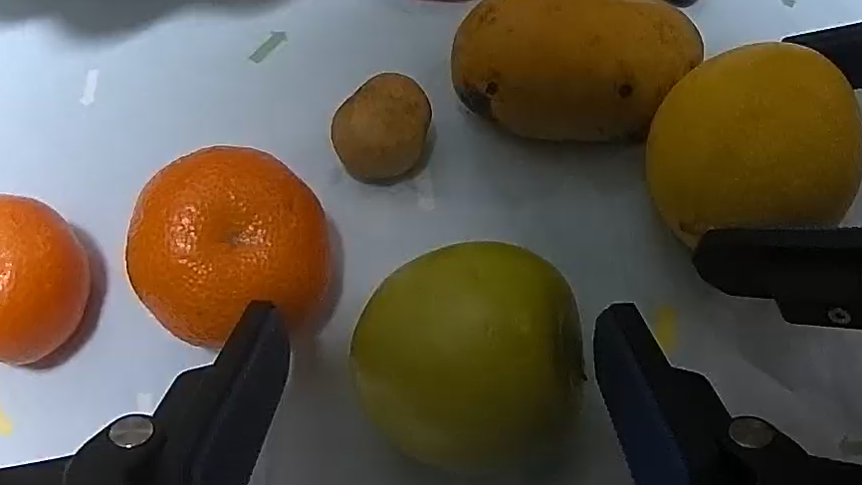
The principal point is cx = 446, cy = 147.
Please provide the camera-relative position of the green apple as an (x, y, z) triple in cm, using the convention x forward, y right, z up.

(10.1, 0.5, -3.4)

